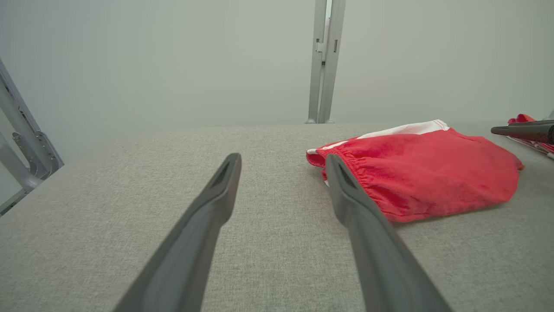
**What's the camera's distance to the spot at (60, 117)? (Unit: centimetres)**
72.0 centimetres.

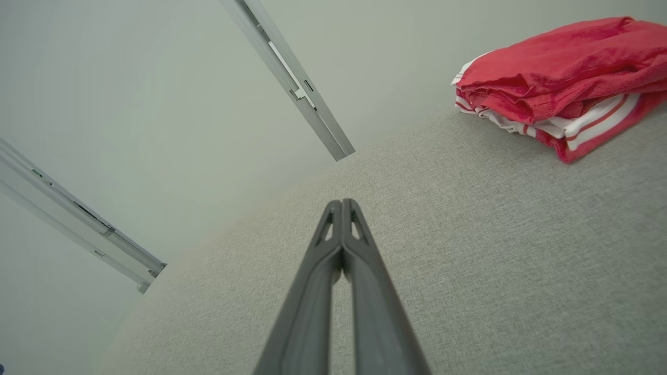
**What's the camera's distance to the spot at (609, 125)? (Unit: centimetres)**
20.3 centimetres.

